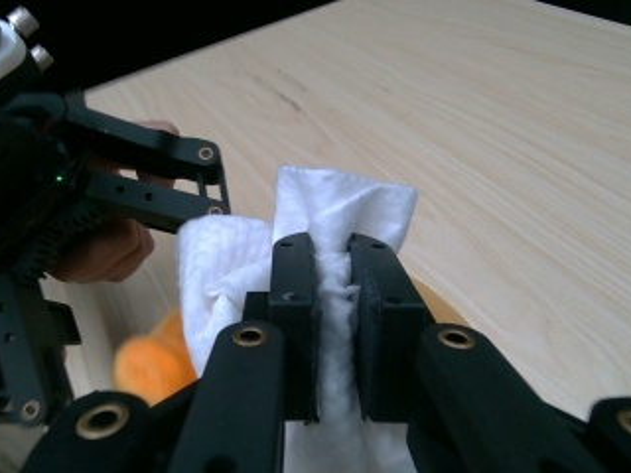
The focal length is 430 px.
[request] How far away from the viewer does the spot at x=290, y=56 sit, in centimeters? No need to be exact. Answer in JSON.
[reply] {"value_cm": 47}
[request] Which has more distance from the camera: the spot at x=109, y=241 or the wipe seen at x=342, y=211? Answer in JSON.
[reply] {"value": "spot at x=109, y=241"}
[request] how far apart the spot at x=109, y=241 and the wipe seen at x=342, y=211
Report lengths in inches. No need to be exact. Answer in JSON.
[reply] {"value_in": 4}
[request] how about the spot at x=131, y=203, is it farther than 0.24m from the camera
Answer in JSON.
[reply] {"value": false}
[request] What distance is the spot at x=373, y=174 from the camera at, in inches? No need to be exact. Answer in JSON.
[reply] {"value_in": 13}
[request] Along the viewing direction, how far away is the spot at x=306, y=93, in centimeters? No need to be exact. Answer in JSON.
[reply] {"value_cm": 42}
